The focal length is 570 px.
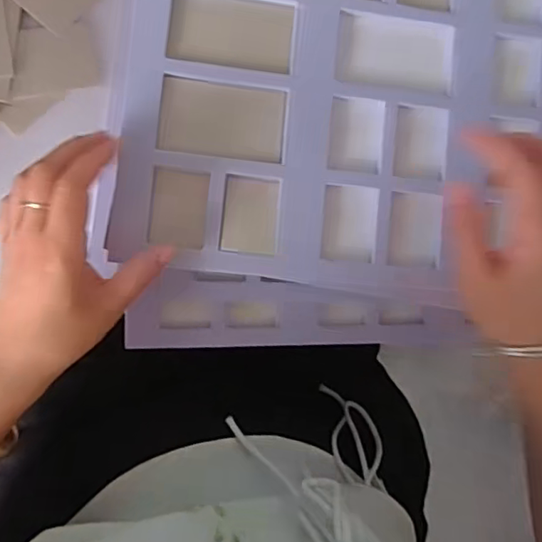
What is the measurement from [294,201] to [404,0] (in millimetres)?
176

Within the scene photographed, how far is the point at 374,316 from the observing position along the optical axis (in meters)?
0.458

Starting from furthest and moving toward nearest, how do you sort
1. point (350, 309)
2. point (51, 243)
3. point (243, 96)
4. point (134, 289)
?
point (350, 309) → point (243, 96) → point (134, 289) → point (51, 243)

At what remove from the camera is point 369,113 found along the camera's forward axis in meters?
0.411

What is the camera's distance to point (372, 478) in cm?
44.6

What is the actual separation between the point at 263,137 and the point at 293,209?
0.058 metres

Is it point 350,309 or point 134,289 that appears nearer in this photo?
point 134,289

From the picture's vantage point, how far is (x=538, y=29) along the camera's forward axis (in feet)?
1.399

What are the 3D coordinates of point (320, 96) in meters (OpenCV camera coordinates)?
(0.036, -0.129, 0.402)

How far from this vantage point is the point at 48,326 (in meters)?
0.338

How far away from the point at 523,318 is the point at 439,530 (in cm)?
33.7

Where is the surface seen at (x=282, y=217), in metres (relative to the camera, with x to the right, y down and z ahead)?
(0.008, -0.040, 0.401)

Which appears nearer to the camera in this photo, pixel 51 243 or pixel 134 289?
pixel 51 243

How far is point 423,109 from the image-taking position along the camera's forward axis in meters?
0.417

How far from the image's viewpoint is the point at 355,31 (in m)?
0.409

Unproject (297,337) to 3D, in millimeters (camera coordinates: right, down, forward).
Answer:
(20, 49, 454)

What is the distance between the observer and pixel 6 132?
430 mm

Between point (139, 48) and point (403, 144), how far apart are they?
0.675 ft

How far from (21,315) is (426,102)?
0.316 meters

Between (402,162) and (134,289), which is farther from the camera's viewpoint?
(402,162)

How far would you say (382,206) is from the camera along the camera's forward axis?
41.3 centimetres

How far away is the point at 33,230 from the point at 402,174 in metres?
0.263

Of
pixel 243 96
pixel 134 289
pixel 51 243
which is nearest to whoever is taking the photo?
pixel 51 243
